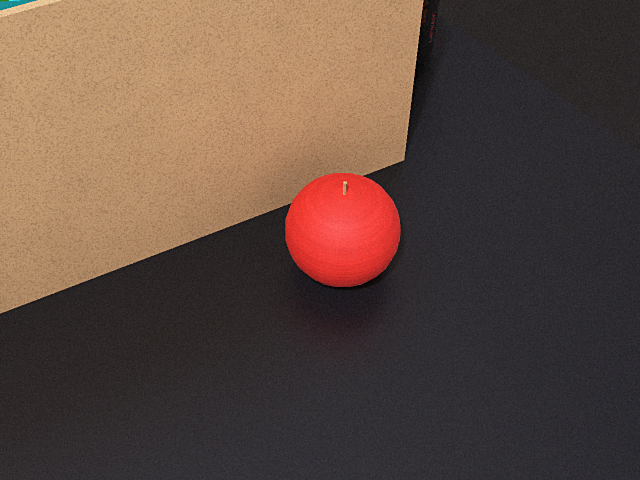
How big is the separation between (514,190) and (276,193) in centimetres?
18.0

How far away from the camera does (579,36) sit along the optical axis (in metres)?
1.877

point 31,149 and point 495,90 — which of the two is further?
point 495,90

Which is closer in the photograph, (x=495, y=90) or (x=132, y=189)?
(x=132, y=189)

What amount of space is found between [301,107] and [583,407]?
0.265 meters

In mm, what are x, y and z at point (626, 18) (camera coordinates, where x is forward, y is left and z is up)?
(1918, -636, 460)

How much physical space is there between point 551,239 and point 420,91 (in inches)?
7.06

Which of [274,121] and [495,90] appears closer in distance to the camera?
[274,121]

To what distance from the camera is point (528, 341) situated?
60.7 cm

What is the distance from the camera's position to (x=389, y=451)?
0.555 metres

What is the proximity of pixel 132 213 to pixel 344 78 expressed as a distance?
0.167 metres

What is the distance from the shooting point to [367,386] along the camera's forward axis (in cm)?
58.4

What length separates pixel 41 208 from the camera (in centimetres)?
56.7

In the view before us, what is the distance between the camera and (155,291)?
62.9cm

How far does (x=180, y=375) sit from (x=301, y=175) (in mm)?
172

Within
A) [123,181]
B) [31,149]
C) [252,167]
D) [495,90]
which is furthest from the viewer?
[495,90]

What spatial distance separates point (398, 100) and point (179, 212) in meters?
0.175

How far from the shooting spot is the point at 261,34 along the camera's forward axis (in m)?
0.554

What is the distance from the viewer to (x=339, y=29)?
0.583m

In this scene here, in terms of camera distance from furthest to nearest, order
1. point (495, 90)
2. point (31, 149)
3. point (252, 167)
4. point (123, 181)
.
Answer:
point (495, 90), point (252, 167), point (123, 181), point (31, 149)

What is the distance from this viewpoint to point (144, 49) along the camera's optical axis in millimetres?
521

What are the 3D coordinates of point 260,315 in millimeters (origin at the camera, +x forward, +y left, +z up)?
(617, 40, -50)

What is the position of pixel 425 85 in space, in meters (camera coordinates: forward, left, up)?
(0.770, -0.088, 0.129)
